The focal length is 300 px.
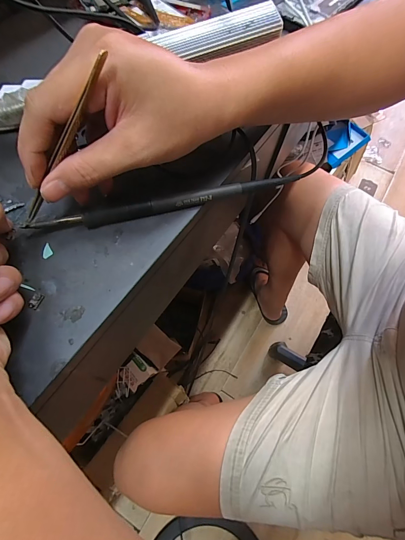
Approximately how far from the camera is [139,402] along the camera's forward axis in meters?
0.684

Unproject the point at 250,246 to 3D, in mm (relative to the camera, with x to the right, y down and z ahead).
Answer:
(133, -67, 831)

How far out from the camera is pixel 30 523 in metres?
0.119

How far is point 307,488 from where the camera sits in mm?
341

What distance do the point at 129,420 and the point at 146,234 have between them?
557 mm

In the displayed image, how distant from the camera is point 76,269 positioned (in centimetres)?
22.8

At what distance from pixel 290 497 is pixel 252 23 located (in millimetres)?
486

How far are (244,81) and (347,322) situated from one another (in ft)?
1.260

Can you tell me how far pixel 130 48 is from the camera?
166 mm

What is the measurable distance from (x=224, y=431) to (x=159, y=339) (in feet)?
1.037

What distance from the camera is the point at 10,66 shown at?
31.3 centimetres

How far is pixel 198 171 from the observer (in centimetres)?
27.2

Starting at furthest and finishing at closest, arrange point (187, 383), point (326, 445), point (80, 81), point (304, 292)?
point (304, 292)
point (187, 383)
point (326, 445)
point (80, 81)

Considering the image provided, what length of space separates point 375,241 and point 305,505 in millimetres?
386

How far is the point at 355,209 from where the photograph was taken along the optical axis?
1.695 feet

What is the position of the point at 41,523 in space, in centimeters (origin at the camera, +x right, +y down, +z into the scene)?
(-6.6, 10.4, 12.1)

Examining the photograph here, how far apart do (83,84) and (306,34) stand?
0.190 meters

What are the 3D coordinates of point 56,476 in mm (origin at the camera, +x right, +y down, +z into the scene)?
(-69, 98, 141)

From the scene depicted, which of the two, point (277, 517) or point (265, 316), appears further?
point (265, 316)

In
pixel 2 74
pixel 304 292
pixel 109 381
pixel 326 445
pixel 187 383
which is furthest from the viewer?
pixel 304 292

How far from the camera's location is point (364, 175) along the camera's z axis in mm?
1295

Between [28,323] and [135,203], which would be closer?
[28,323]

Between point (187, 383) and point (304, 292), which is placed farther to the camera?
point (304, 292)
